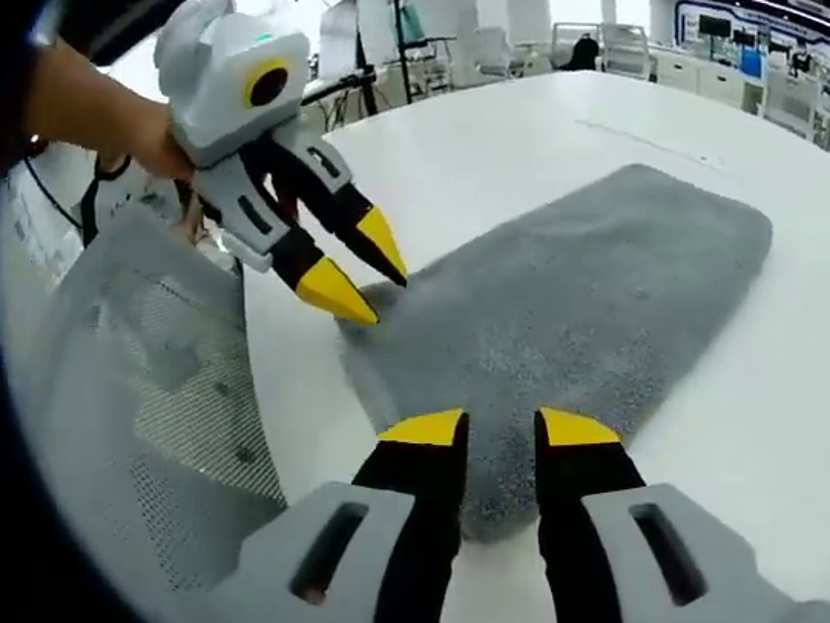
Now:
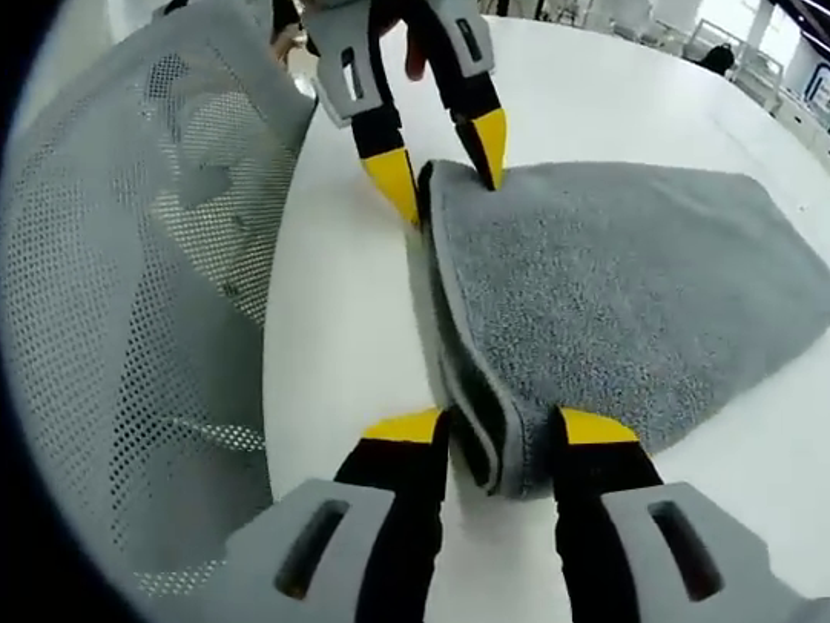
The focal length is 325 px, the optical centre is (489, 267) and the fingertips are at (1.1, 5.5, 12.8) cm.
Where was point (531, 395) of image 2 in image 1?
[484, 458]
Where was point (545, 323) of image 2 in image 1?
[478, 398]
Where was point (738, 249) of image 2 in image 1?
[639, 244]
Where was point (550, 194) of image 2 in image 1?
[441, 292]
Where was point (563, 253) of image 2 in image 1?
[469, 340]
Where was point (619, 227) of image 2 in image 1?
[511, 290]
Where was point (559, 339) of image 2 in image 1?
[485, 409]
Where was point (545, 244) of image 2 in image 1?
[453, 337]
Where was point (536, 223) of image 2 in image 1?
[446, 317]
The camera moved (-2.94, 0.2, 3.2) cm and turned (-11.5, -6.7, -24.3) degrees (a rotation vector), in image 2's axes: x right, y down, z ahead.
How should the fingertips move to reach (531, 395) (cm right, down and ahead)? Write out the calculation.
Match in image 1: (484, 458)
Lens distortion: too large to triangulate
Depth by eye: about 12.5 cm
Right of the camera: about 1.7 cm
Down from the camera: about 5.2 cm
Offset = (right, down, depth) - fingertips = (1.7, 5.2, 12.5) - (1.1, 5.5, 12.8) = (0.6, -0.3, -0.3) cm
Between the fingers? yes
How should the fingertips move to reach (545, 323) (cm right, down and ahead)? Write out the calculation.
Match in image 1: (478, 398)
Lens distortion: small
Corrected for the turn = (478, 398) rotated by (11.5, 6.7, 24.3) degrees = (478, 321)
Disparity in x = 478 - 545 = -67 px
Pixels from centre = 478 - 489 = -11 px
Depth = (focal length * move right - pixels from centre * move ahead) / disparity = (325 * (-2.94) - (-11) * 3.2) / (-67) = (-955.5 - (-35.2)) / (-67) = -920.3 / (-67) = 13.7 cm
Right of the camera = (x - centre x) * depth / focal length = (545 - 489) * 13.7 / 325 = 2.4 cm
Down from the camera = (y - centre y) * depth / focal length = (323 - 267) * 13.7 / 325 = 2.4 cm
Offset = (right, down, depth) - fingertips = (2.4, 2.4, 13.7) - (1.1, 5.5, 12.8) = (1.3, -3.1, 0.9) cm
Between the fingers? no
